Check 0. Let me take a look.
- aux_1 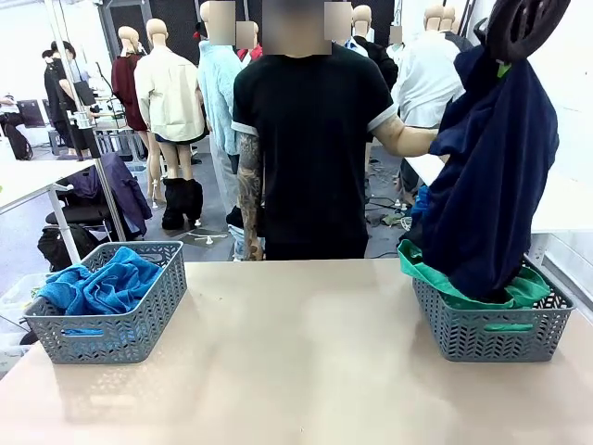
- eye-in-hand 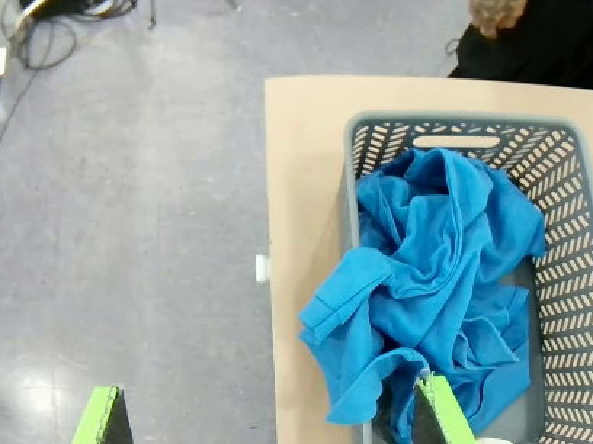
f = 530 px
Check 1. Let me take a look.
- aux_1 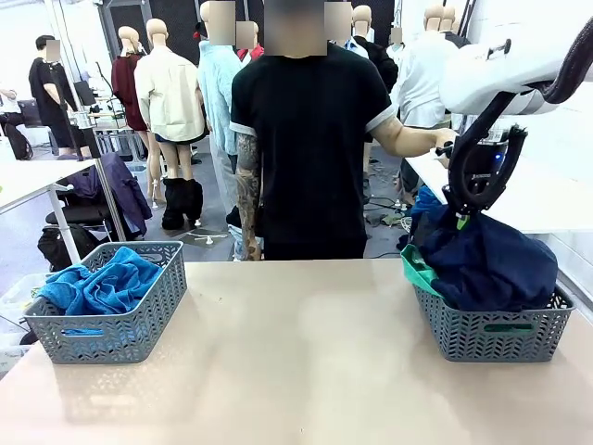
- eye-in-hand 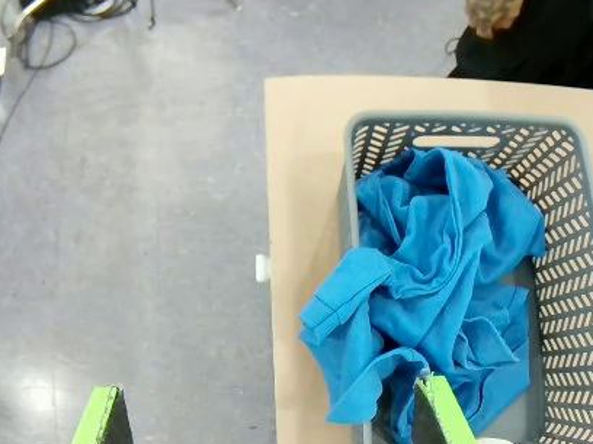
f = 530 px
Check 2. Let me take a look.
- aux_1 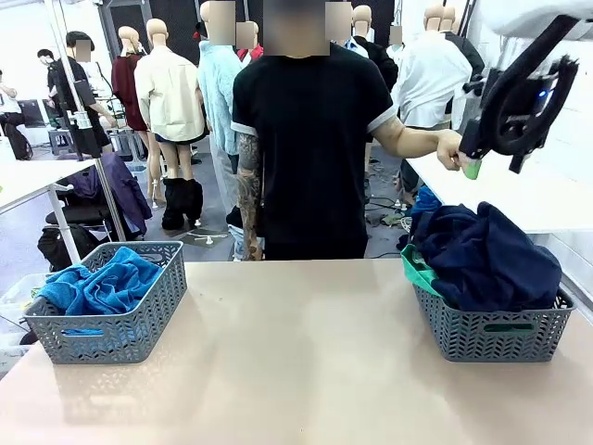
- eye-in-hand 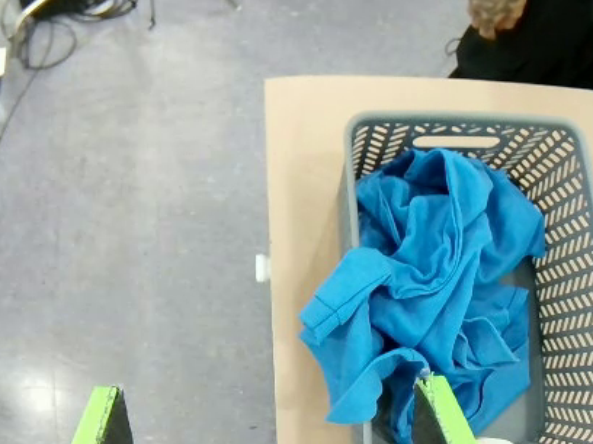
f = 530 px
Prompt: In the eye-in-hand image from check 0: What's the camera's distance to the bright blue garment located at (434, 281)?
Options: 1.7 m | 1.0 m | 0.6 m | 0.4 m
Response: 0.4 m

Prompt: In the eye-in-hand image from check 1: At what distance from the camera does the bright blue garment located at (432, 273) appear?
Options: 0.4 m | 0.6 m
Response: 0.4 m

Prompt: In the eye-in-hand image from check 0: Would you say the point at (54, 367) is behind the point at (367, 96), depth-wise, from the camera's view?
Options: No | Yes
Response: Yes

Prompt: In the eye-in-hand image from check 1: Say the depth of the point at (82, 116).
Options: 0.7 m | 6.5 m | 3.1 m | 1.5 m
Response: 1.5 m

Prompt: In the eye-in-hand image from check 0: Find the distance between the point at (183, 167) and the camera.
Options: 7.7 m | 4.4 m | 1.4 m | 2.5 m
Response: 1.4 m

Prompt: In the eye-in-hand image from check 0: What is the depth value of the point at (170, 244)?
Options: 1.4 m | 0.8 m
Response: 1.4 m

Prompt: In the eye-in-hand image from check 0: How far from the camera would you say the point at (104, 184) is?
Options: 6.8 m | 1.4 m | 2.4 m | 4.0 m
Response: 1.4 m

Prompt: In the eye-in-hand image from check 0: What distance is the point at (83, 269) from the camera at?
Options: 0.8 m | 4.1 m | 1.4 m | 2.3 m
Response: 1.4 m

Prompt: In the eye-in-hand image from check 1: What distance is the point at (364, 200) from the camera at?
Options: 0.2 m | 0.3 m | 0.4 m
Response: 0.4 m

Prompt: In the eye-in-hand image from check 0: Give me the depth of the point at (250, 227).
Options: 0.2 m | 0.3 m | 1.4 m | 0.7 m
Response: 1.4 m

